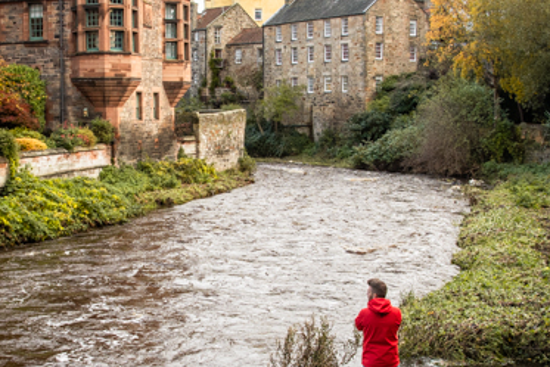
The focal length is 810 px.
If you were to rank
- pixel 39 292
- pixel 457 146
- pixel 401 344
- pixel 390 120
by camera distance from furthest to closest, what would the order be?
pixel 390 120 > pixel 457 146 > pixel 39 292 > pixel 401 344

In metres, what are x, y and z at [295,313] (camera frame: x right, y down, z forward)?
(0.38, 2.51, 15.69)

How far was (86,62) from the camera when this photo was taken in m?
32.1

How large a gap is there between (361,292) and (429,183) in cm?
2556

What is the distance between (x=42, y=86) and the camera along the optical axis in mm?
32553

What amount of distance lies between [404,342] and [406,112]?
43.0m

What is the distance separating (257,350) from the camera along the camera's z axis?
13.4 metres

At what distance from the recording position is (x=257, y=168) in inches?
2083

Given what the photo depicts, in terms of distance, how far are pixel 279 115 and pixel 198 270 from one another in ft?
141

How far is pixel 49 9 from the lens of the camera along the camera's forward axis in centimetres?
3324

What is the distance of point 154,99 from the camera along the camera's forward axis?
3666 cm

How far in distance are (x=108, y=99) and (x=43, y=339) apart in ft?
66.4

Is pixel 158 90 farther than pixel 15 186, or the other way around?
pixel 158 90

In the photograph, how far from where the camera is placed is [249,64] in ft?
226

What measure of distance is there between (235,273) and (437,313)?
22.2 feet

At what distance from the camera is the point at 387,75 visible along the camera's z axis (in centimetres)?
5933

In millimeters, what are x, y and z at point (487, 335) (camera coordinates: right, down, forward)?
(3264, 2359, 12889)

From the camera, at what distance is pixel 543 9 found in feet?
117

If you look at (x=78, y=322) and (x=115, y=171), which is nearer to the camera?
(x=78, y=322)

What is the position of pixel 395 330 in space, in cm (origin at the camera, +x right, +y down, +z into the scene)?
(128, 158, 879)

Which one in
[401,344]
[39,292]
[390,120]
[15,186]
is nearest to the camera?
[401,344]

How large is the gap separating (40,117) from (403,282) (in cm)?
1862

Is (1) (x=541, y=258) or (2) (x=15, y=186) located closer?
(1) (x=541, y=258)
